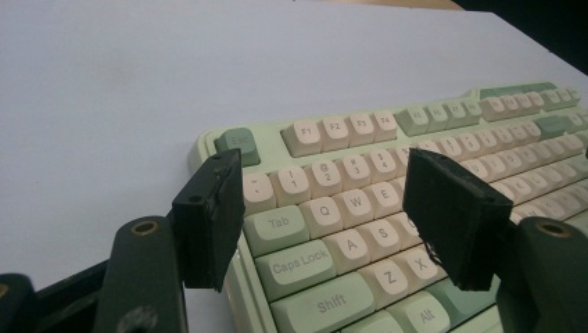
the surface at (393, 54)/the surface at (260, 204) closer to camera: the surface at (260, 204)
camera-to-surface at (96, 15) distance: 10.1 inches
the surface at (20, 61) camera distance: 8.0 inches
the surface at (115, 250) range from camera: 2.5 inches
